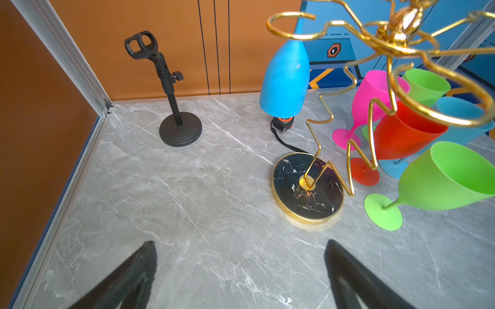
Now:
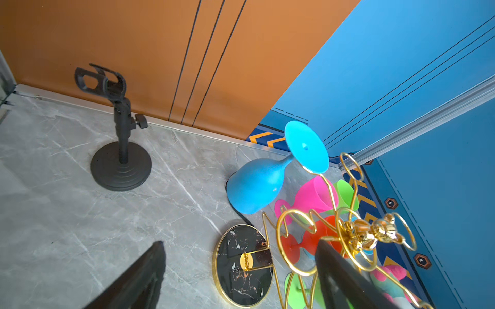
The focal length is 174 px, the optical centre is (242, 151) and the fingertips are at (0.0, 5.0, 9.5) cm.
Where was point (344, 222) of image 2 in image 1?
[377, 31]
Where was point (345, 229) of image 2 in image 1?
[380, 37]
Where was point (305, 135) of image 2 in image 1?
out of view
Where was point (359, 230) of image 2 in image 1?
[394, 22]
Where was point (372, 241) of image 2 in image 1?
[413, 21]
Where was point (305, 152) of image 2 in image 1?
out of view
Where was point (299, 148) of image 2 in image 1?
out of view
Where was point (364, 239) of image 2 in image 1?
[402, 26]
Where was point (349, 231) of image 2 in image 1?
[384, 34]
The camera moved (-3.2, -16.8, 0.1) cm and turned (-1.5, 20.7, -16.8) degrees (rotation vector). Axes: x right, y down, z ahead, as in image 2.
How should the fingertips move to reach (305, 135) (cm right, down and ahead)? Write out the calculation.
Same point in image 1: out of view, so can't triangulate
Depth ~ 24.0 cm
Right of the camera = (x - centre x) * depth / focal length = (305 - 242) * 24.0 / 174 = 8.7 cm
Down from the camera = (y - centre y) * depth / focal length = (135 - 151) * 24.0 / 174 = -2.2 cm
Offset = (right, down, depth) - fingertips = (8.7, -2.2, 24.0) - (0.0, 5.0, 9.5) = (8.7, -7.2, 14.5) cm
If I closed now, would that point be between the fingertips? no
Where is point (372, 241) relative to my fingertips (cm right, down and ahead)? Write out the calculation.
Same point in image 1: (413, 21)
Lens distortion: small
Corrected for the turn = (413, 21) rotated by (1.5, -20.7, 16.8) degrees = (342, 82)
Disparity in y = 82 - 241 = -159 px
Pixels from centre = 82 - 151 = -69 px
Depth = (focal length * move down - pixels from centre * move ahead) / disparity = (174 * (-16.8) - (-69) * 0.1) / (-159) = (-2923.2 - (-6.9)) / (-159) = -2916.3 / (-159) = 18.3 cm
Right of the camera ~ 13.8 cm
Down from the camera ~ 8.9 cm
Offset = (right, down, depth) - fingertips = (13.8, 8.9, 18.3) - (0.0, 5.0, 9.5) = (13.8, 3.9, 8.8) cm
If I closed now, would that point be between the fingertips? no
